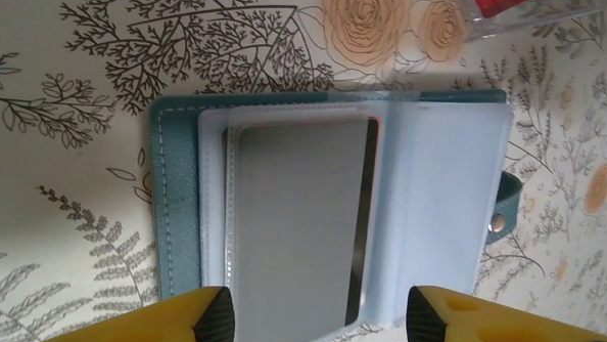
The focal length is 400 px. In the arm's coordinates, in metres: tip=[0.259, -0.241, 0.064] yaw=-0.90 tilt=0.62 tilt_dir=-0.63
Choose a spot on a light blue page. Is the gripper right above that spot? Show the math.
Light blue page: pixel (448, 200)
Going straight down, the gripper lands at: (246, 237)
Error right in the picture ≈ 0.090 m
Error up in the picture ≈ -0.007 m, after correcting for the viewing angle (in raw pixels, the point is above the landing spot)
Picture right, in the arm's axes = (cos(yaw), sin(yaw)) = (cos(-0.90), sin(-0.90)) = (0.622, -0.783)
Picture up, in the arm's axes = (-sin(yaw), cos(yaw)) = (0.783, 0.622)
Move = error right · picture right + error up · picture up = 0.090 · (0.622, -0.783) + (-0.007) · (0.783, 0.622) = (0.050, -0.075) m
Goal = tip + move = (0.259, -0.241) + (0.050, -0.075) = (0.309, -0.316) m
Length of the move = √(0.050² + (-0.075)²) = 0.090 m
Lined up (within 0.02 m)? 0.090 ≥ 0.02, so no
